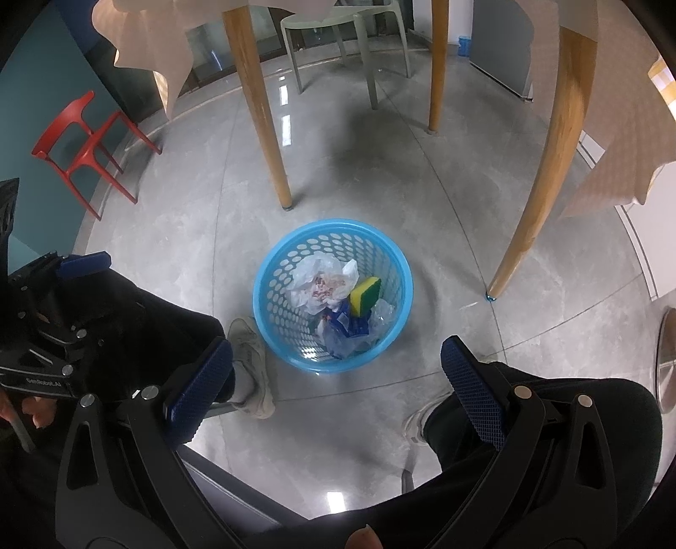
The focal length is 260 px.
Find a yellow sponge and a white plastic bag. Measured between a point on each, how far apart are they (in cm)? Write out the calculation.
Yellow sponge: at (364, 294), depth ~ 50.8 cm
White plastic bag: at (322, 281), depth ~ 49.7 cm
Difference in the image plane ~ 8.6 cm
Depth difference = 50.8 - 49.7 = 1.1 cm
Straight-line distance = sqrt(difference in the image plane**2 + depth difference**2) = sqrt(8.6**2 + 1.1**2) = 8.7 cm
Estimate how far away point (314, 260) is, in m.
0.48
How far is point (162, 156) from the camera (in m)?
1.19
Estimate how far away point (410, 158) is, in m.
0.82
